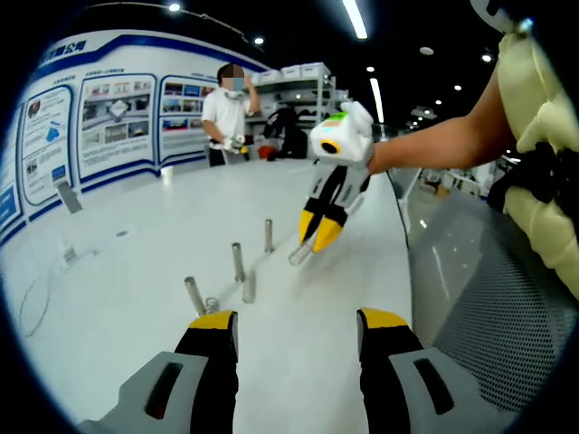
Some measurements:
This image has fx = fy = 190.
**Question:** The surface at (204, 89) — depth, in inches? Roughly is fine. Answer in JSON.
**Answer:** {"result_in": 78}

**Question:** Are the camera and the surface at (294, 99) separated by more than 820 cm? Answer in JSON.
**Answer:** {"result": false}

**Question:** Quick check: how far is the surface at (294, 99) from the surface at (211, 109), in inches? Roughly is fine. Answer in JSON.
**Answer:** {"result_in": 105}

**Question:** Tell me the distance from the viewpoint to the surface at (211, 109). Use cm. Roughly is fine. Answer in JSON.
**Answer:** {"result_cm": 125}

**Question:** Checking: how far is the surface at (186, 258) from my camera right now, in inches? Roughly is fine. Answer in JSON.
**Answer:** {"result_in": 11}

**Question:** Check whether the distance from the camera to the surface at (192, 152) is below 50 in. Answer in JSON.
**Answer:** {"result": false}

